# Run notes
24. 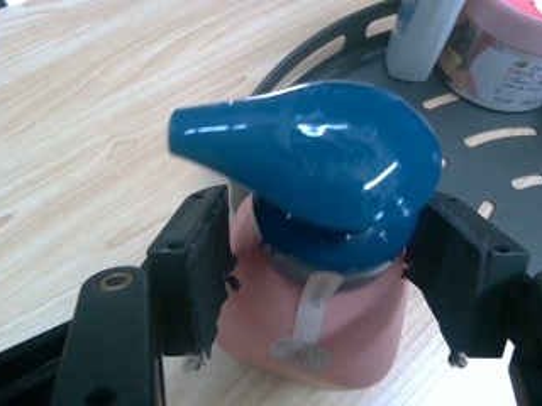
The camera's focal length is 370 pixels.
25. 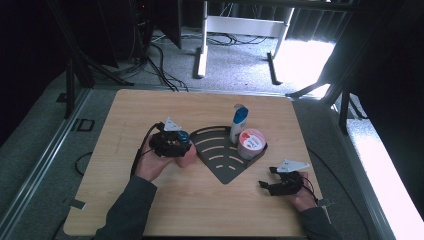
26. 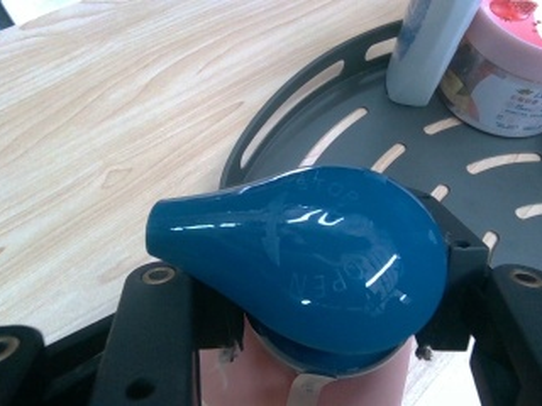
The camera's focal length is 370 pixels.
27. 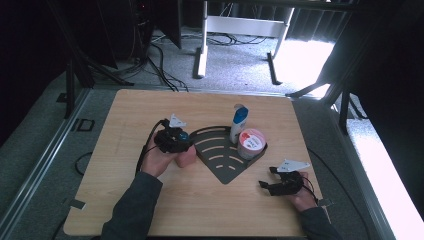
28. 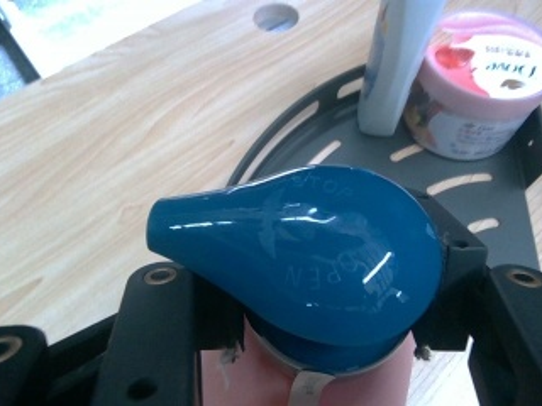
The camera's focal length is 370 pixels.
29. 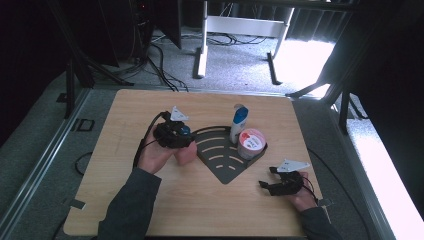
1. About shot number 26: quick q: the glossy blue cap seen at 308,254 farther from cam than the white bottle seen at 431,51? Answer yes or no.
no
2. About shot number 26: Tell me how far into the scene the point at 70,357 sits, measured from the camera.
2.6 inches
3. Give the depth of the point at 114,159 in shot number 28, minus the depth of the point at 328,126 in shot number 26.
2.2 inches
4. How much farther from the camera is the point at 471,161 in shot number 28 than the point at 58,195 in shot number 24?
2.5 inches
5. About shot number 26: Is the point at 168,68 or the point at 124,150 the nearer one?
the point at 124,150
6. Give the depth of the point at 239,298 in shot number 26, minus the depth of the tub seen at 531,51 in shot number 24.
-5.4 inches
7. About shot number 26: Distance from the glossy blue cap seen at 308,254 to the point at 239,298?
0.7 inches
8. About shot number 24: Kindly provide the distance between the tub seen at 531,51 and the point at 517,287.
8.1 inches
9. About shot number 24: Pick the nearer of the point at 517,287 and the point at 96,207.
the point at 517,287
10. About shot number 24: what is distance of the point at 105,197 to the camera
9.0 inches
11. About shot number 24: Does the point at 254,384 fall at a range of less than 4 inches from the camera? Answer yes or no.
no
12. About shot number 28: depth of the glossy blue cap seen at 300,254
2.8 inches
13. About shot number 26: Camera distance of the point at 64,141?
10.1 inches
